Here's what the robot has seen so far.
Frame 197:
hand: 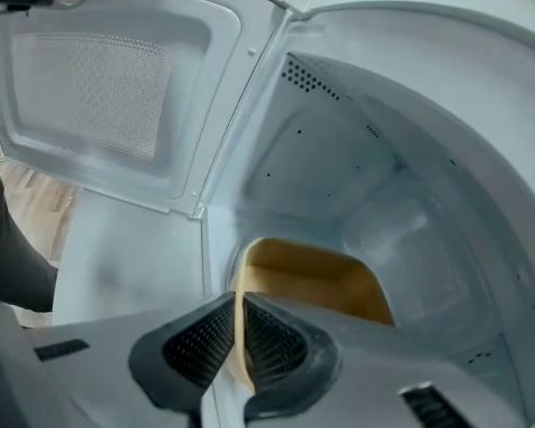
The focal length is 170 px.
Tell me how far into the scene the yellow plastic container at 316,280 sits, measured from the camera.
It's about 0.174 m away.
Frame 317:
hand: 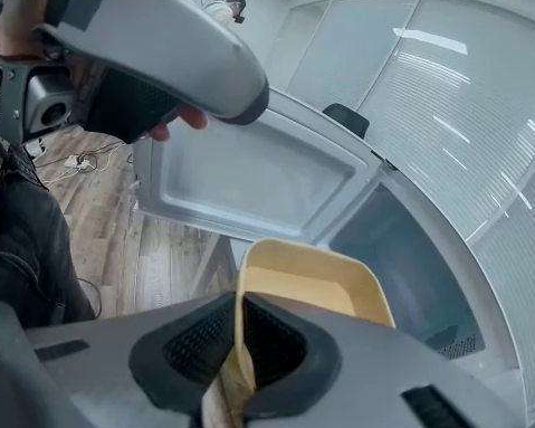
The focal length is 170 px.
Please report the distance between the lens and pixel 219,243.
0.474 m.
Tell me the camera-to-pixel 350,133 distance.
Depth: 0.194 m.
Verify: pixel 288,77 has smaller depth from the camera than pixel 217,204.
No
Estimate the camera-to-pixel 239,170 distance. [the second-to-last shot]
It's about 0.166 m away.
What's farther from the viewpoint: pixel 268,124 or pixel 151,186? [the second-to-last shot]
Pixel 151,186, it's more distant.
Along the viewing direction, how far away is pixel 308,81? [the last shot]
Maybe 1.435 m.
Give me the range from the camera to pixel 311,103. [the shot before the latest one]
About 0.126 m from the camera.
